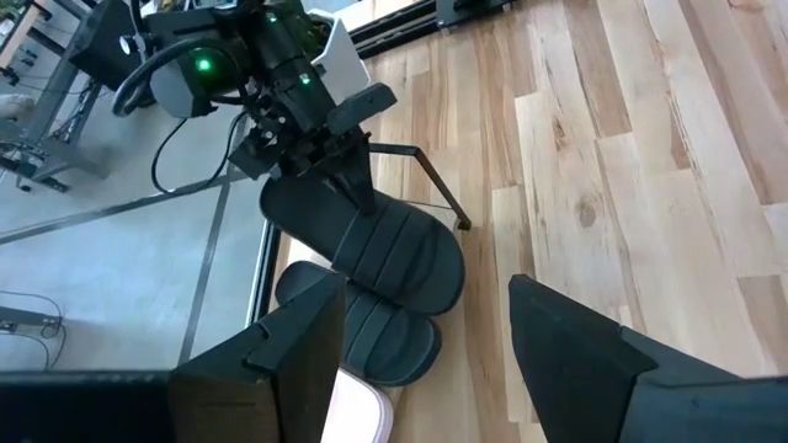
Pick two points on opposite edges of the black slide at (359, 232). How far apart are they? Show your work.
Physical size ≈ 21.9 cm
Edges: (264, 185), (462, 284)
Size in pixels = sqrt((462 - 264)^2 + (284 - 185)^2) = 221 px
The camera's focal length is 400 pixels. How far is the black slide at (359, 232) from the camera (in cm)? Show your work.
Distance = focal length * physical size / size in pixels = 400 * 21.9 / 221 = 39.6 cm
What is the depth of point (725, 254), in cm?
39.9
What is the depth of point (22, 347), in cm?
243.6
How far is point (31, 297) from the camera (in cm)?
284.2
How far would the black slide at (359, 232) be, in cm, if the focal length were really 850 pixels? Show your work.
Distance = focal length * physical size / size in pixels = 850 * 21.9 / 221 = 84.2 cm
